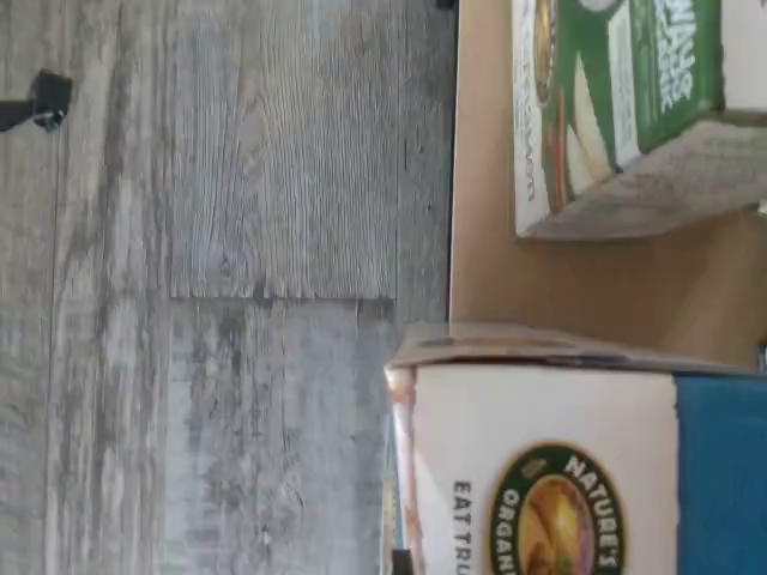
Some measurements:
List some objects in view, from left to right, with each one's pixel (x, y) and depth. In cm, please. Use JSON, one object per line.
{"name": "black plastic part", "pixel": [47, 104], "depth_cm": 43.1}
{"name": "green and white box", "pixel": [633, 117], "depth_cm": 17.2}

